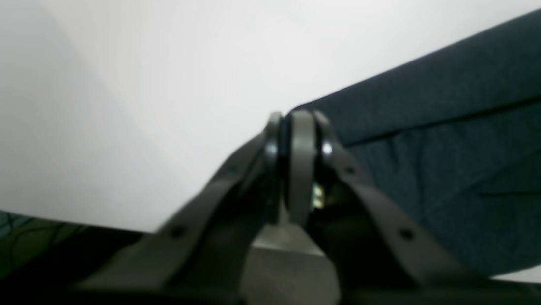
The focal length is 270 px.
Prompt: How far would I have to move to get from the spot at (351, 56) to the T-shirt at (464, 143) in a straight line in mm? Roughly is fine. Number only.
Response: 91

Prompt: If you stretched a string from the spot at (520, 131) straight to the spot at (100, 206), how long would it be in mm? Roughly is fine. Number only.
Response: 300

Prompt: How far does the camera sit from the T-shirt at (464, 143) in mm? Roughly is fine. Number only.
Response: 159

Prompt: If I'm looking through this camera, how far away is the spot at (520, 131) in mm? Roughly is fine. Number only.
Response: 151

